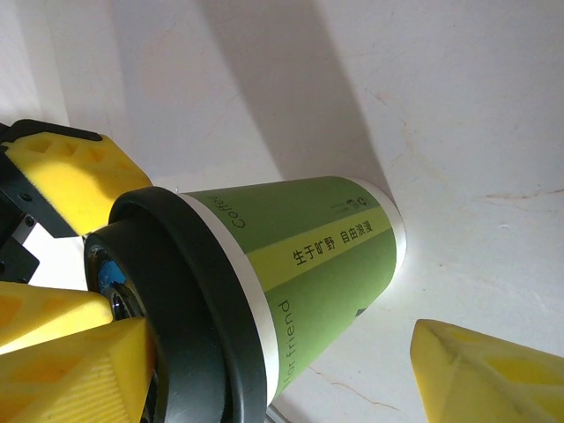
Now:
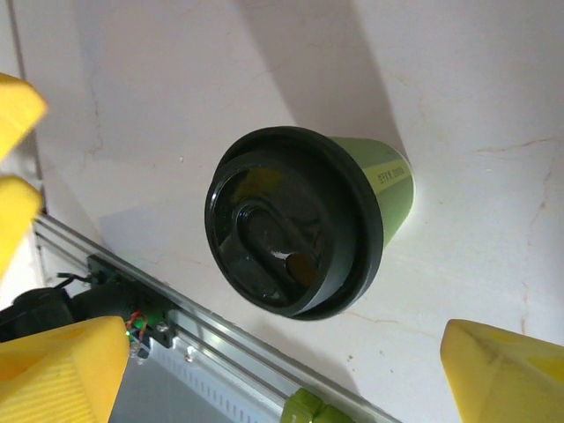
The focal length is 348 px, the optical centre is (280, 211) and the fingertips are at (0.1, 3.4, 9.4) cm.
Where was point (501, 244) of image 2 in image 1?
[534, 333]
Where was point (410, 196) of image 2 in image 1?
[389, 257]
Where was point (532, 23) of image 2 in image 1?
out of view
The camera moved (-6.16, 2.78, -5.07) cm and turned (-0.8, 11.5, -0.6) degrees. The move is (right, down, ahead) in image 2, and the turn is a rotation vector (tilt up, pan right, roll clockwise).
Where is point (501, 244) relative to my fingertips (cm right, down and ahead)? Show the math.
In image 1: (534, 333)
Lens distortion: small
With the camera's turn undone = (534, 333) rotated by (0.8, -11.5, 0.6) degrees = (438, 316)
Disparity in y = 316 - 244 = 72 px
Pixels from centre = 316 - 211 = 105 px
Depth = (focal length * move down - pixels from centre * move ahead) / disparity = (348 * 2.78 - 105 * (-5.07)) / 72 = (967.44 - (-532.35)) / 72 = 1499.79 / 72 = 20.8 cm
Right of the camera: about 13.4 cm
Down from the camera: about 2.0 cm
From the fingertips = (right, down, depth) - fingertips = (13.4, 2.0, 20.8) - (0.1, 3.4, 9.4) = (13.3, -1.4, 11.4) cm
If I closed now, would that point be between the fingertips? no
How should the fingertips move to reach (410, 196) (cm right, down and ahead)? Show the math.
In image 1: (389, 257)
Lens distortion: small
With the camera's turn undone = (389, 257) rotated by (0.8, -11.5, 0.6) degrees = (315, 251)
Disparity in x = 315 - 410 = -95 px
Pixels from centre = 315 - 280 = 35 px
Depth = (focal length * move right - pixels from centre * move ahead) / disparity = (348 * (-6.16) - 35 * (-5.07)) / (-95) = (-2143.68 - (-177.45)) / (-95) = -1966.23 / (-95) = 20.7 cm
Right of the camera = (x - centre x) * depth / focal length = (410 - 280) * 20.7 / 348 = 7.7 cm
Down from the camera = (y - centre y) * depth / focal length = (196 - 211) * 20.7 / 348 = -0.9 cm
From the fingertips = (right, down, depth) - fingertips = (7.7, -0.9, 20.7) - (0.1, 3.4, 9.4) = (7.6, -4.3, 11.3) cm
If I closed now, would that point be between the fingertips? no
